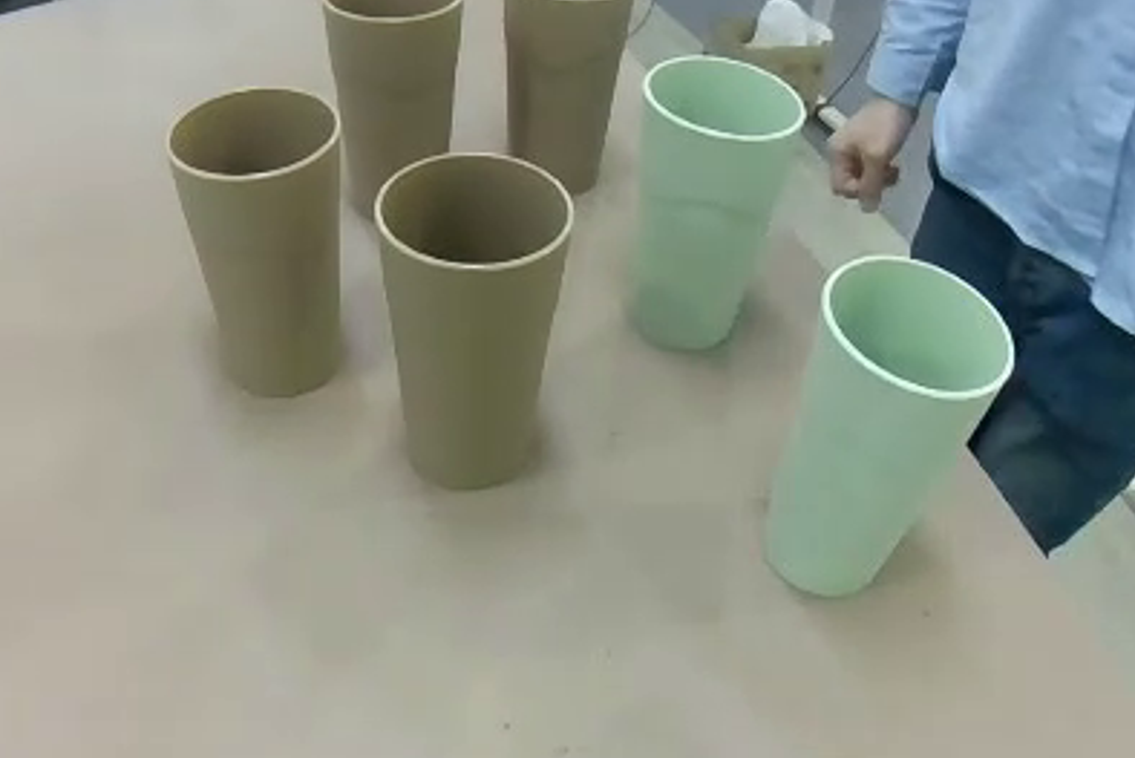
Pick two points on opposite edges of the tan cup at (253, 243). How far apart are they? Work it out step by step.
True span ≈ 7.3 cm
Endpoints: (195, 244), (339, 242)
Span in the image = √((339 - 195)² + (244 - 242)²) = 144 px
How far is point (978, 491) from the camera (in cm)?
54.9
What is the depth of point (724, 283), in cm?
57.0
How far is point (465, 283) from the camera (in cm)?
42.1
